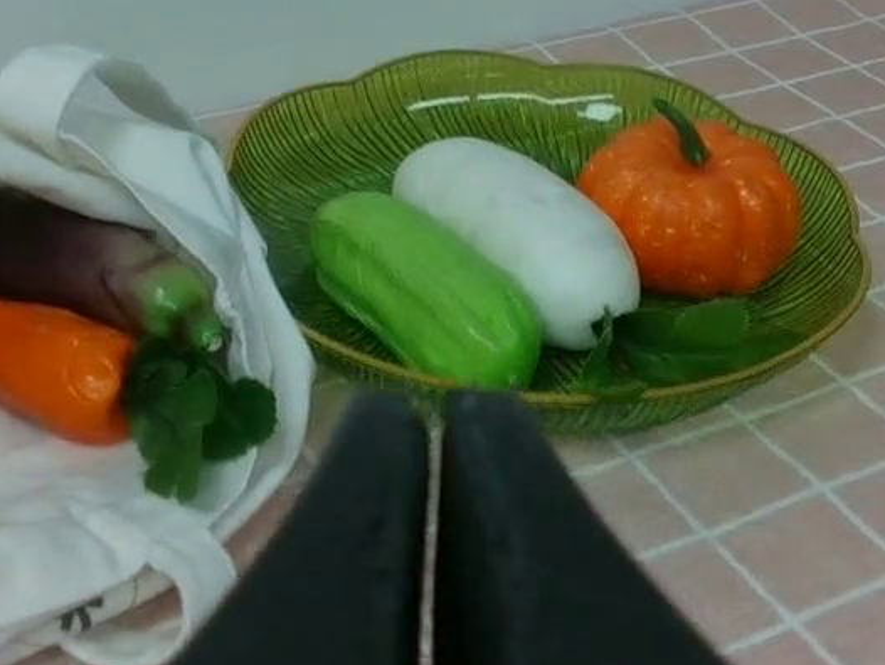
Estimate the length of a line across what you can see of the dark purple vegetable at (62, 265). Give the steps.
Real span ≈ 3.1 cm
Edge pixels: (53, 305), (76, 212)
Span in pixels = sqrt((76 - 53)^2 + (305 - 212)^2) = 96 px
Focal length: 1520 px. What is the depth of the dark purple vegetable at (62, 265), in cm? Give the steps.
Distance from the camera = focal length * real span / span in pixels = 1520 * 3.1 / 96 = 49.1 cm
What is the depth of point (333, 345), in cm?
48.3
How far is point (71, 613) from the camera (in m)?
0.400
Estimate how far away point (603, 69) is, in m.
0.668
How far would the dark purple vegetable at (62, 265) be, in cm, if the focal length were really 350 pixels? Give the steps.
Distance from the camera = focal length * real span / span in pixels = 350 * 3.1 / 96 = 11.3 cm
